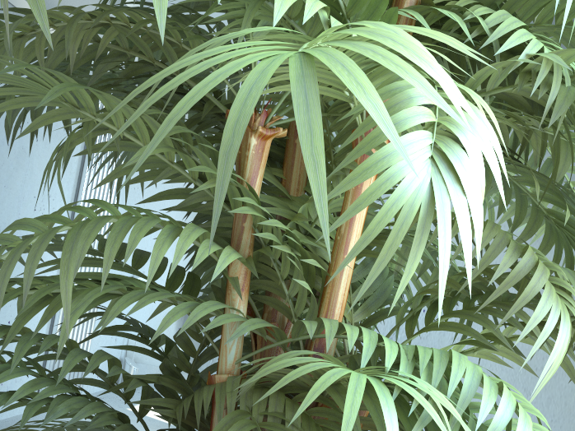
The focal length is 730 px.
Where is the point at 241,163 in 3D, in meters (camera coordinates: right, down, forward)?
(-0.04, -0.05, 0.71)

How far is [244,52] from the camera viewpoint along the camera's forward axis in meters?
0.31

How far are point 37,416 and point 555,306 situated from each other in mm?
1633

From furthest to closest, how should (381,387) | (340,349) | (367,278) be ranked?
(340,349) > (381,387) > (367,278)

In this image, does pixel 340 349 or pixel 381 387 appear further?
pixel 340 349

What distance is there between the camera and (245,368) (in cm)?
91

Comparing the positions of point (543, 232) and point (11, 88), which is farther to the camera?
point (543, 232)

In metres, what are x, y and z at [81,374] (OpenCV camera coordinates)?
(-0.54, 0.41, 1.90)

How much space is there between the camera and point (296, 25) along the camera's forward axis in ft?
2.01

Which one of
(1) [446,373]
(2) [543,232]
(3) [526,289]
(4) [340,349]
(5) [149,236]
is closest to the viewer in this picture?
(3) [526,289]

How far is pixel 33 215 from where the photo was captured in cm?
198

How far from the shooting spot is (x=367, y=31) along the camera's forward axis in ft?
1.03

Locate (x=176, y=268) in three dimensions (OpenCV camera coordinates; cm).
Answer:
(-12, 6, 82)

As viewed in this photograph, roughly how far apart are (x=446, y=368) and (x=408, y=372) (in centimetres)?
9

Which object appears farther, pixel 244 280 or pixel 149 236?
pixel 149 236

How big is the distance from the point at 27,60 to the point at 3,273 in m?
0.31

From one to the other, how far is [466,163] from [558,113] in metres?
0.22

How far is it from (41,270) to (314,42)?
1.75m

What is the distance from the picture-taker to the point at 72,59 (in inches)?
29.3

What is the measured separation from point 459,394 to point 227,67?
17.8 inches

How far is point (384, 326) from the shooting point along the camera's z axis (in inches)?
70.0

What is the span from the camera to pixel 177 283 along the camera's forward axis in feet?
2.57

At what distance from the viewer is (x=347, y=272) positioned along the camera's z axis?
70 centimetres
